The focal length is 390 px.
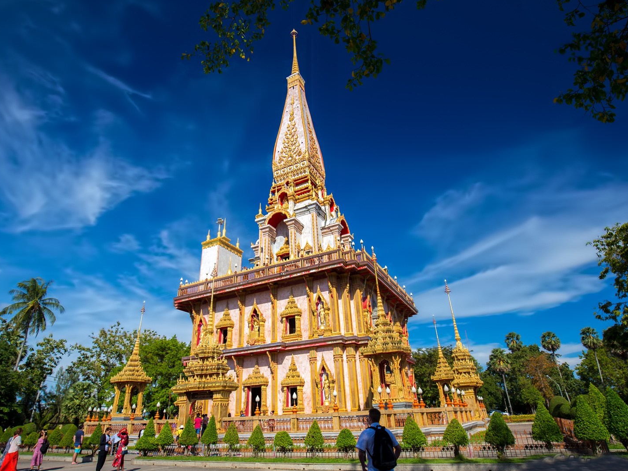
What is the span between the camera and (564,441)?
12.9m

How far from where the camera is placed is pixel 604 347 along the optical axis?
54888 mm

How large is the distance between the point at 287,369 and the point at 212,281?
28.3 feet

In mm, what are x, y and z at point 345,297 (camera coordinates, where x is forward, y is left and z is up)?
(24438, -1923, -3855)

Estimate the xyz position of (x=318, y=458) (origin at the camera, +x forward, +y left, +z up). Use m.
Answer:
(12.86, -0.13, -7.33)

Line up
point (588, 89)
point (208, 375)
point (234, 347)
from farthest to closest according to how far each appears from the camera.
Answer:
point (234, 347), point (208, 375), point (588, 89)

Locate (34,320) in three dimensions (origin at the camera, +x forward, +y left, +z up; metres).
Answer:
(40.52, 29.51, -8.97)

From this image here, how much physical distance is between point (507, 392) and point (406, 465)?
5454cm

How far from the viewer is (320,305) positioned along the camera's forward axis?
24.8 m

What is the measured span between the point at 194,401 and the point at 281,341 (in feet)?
24.7

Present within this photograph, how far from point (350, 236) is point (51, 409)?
41395 millimetres

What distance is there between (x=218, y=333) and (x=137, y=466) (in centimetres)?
1349

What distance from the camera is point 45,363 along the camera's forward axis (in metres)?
37.1

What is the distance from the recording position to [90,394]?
3771cm

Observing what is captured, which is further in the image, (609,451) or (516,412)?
(516,412)

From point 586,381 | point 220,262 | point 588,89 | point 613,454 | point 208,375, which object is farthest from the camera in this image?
point 586,381

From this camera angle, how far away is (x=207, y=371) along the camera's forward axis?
663 inches

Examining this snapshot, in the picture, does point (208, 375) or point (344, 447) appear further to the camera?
point (208, 375)

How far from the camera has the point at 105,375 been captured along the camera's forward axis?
124ft

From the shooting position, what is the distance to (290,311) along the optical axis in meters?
25.1

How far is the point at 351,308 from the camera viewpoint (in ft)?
80.3

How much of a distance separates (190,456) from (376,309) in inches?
702

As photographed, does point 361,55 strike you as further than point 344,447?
No
